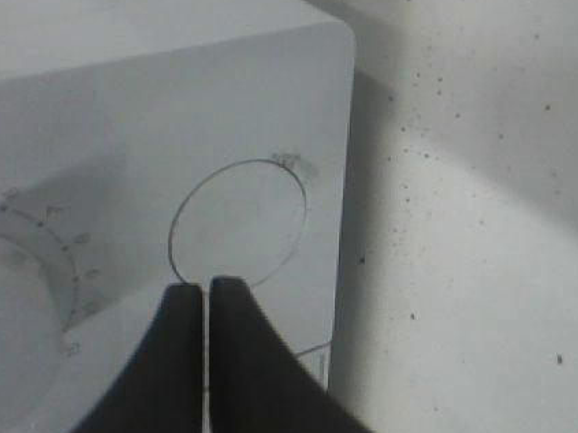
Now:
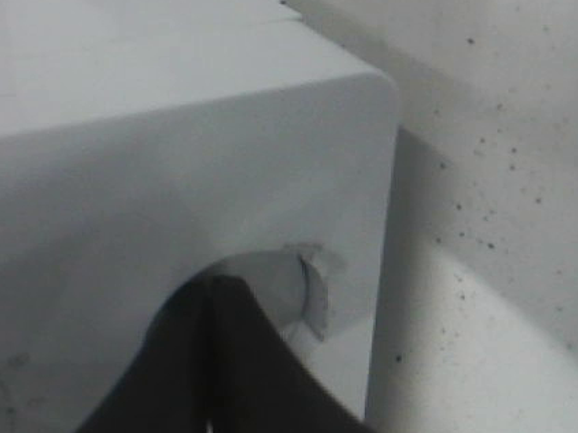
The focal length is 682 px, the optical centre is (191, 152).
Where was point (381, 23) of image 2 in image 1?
out of view
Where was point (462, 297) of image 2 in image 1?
[407, 200]
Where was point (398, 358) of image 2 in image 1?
[361, 260]
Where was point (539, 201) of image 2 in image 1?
[458, 115]
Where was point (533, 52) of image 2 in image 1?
[451, 5]
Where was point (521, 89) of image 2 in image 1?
[444, 33]
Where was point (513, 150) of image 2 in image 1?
[439, 80]
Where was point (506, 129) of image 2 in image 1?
[434, 64]
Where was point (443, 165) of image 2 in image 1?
[391, 98]
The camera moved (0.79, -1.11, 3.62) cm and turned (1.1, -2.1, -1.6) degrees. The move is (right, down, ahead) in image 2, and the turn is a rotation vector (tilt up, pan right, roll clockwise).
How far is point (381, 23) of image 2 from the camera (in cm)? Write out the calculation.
Match in image 1: out of view, so can't triangulate
Depth ~ 14.4 cm
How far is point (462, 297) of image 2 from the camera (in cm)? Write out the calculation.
Match in image 1: (407, 200)
Lens distortion: small
With the camera's turn undone = (407, 200) rotated by (-1.1, 2.1, 1.6) degrees = (434, 220)
Shift in y = 220 - 297 = -77 px
Pixels from centre = 220 - 152 = 68 px
Depth = (focal length * move down - pixels from centre * move ahead) / shift = (682 * (-1.11) - 68 * 3.62) / (-77) = (-757.02 - 246.16) / (-77) = -1003.18 / (-77) = 13.0 cm
